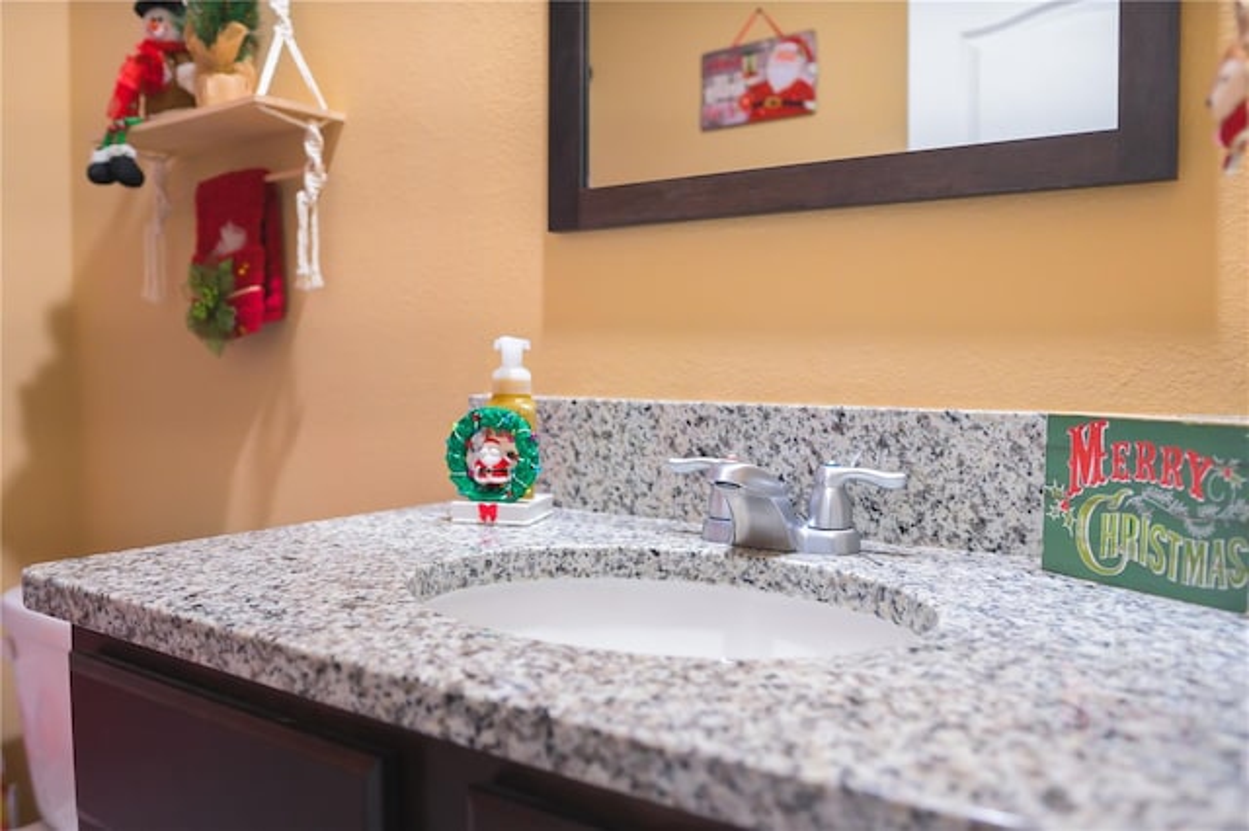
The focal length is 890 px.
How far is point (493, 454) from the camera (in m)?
0.92
